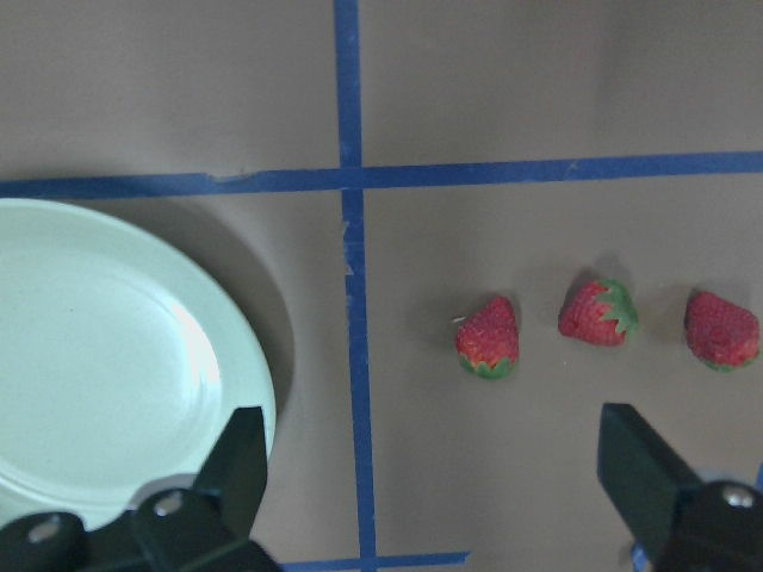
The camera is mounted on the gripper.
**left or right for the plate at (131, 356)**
left

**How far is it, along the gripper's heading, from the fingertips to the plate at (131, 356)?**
105 mm

